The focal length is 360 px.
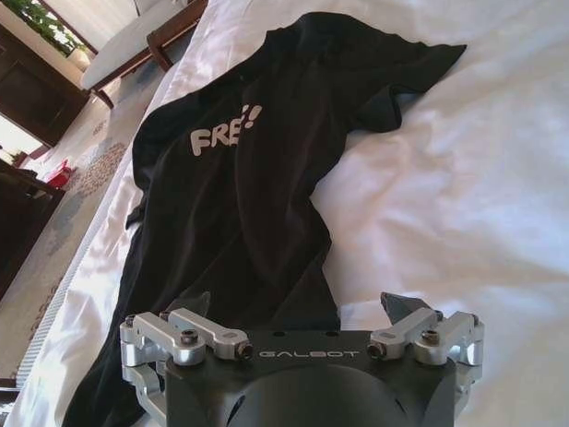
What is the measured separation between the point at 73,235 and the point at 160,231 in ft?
7.698

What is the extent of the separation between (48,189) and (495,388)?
348.3 cm

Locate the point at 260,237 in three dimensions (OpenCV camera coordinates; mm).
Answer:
(-27, 27, 411)

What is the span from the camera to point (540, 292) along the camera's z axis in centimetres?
25.7

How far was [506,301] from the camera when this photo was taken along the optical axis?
266 millimetres

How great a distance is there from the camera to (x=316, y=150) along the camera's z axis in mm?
443

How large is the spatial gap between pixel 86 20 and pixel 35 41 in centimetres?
108.1

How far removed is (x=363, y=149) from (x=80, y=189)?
305.0cm

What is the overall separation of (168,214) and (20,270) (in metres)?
2.875

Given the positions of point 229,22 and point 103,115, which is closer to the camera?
point 229,22

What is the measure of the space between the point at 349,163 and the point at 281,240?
0.123 meters

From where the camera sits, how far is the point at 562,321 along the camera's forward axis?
0.791ft

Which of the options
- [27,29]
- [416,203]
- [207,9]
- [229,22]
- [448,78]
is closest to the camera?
[416,203]

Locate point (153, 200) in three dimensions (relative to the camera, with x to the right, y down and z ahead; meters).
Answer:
(-0.207, -0.021, 0.567)

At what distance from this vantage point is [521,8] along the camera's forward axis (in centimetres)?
41.7

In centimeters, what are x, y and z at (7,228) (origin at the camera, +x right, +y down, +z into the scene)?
(-225.1, 12.0, 287.8)

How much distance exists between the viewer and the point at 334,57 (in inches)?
21.28

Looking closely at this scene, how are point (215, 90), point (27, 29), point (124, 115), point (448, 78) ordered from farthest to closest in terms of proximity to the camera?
point (27, 29) → point (124, 115) → point (215, 90) → point (448, 78)

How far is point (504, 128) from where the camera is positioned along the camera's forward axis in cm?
33.8

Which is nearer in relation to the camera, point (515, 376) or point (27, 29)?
point (515, 376)

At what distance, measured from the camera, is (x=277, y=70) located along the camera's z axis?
0.625m

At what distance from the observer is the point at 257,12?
0.868m

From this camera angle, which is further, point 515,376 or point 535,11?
point 535,11
